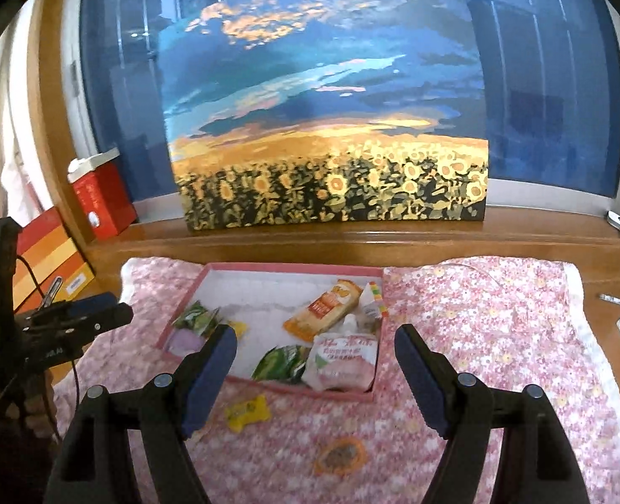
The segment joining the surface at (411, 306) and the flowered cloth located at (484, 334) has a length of 0.10 m.
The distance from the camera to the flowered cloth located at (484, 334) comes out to 0.25 m.
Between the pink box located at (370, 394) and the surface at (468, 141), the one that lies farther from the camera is the surface at (468, 141).
